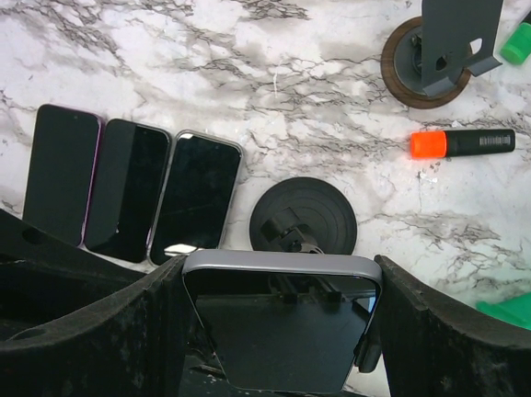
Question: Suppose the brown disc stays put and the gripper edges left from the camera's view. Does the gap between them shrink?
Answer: No

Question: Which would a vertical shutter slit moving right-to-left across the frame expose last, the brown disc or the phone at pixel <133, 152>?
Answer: The phone

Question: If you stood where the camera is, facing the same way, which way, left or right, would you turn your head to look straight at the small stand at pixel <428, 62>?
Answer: Right

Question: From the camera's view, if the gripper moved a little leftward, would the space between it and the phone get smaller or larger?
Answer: Smaller

